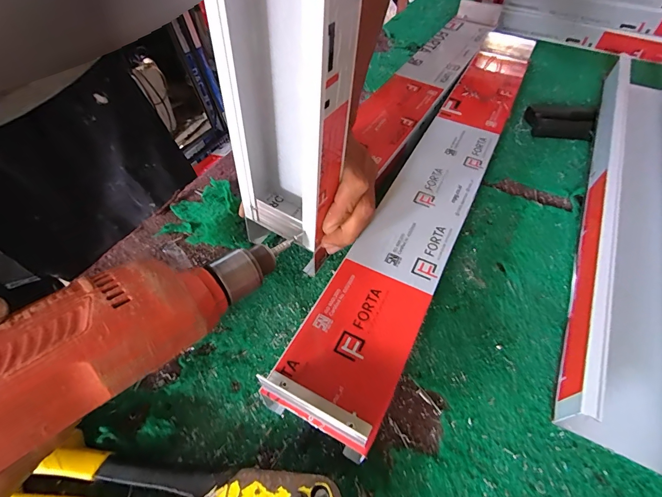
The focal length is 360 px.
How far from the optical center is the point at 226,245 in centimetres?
34.7

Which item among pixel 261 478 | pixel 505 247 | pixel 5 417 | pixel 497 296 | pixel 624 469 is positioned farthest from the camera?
pixel 505 247

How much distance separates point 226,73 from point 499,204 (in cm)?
31.4

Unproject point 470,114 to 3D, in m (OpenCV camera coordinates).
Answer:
(0.172, -0.166, 0.439)

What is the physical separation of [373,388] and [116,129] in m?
0.42

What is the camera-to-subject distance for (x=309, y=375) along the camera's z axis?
0.781 ft

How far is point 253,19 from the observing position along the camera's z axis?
0.747 feet

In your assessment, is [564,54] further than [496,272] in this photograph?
Yes

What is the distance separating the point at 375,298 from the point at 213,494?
6.36 inches

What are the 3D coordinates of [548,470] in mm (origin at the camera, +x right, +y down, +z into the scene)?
(147, 150, 241)

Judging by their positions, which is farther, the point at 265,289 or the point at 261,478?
the point at 265,289

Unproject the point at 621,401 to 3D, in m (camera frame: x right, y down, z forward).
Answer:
(0.223, 0.118, 0.274)

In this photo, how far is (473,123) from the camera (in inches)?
16.85

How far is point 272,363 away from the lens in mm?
282

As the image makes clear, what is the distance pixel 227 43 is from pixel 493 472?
0.32 m

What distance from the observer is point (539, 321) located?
0.31 meters

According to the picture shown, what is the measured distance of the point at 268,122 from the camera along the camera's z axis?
282 millimetres

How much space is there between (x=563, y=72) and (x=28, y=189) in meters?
0.79

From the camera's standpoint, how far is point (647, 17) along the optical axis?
579 mm

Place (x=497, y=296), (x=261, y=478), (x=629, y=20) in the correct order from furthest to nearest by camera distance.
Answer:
(x=629, y=20), (x=497, y=296), (x=261, y=478)

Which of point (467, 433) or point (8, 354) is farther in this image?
point (467, 433)

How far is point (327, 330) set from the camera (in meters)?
0.26

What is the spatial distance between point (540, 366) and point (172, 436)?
0.28 metres
